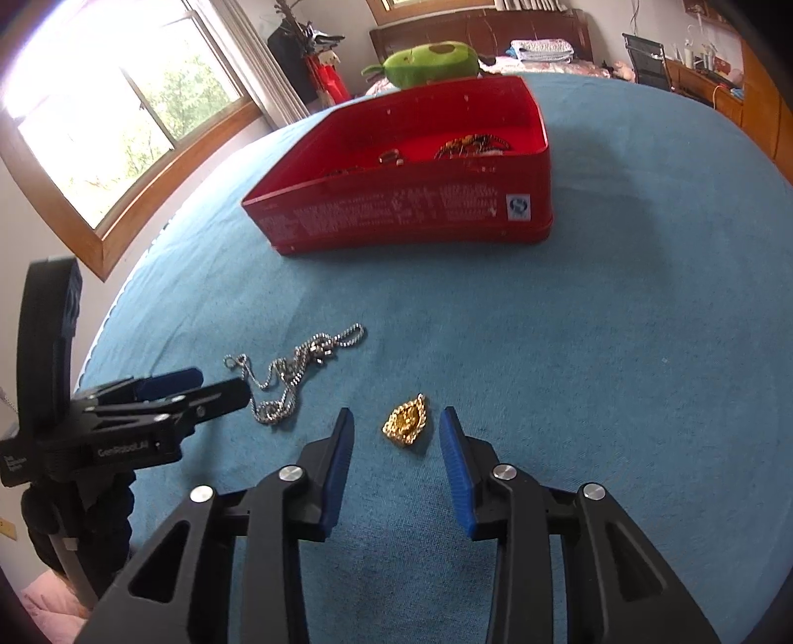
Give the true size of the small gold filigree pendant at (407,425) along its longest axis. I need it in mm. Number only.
28
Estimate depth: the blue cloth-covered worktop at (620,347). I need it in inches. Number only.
5.1
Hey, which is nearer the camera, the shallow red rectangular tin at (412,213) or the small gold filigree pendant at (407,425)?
small gold filigree pendant
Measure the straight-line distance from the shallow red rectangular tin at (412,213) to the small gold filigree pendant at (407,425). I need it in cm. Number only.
13.5
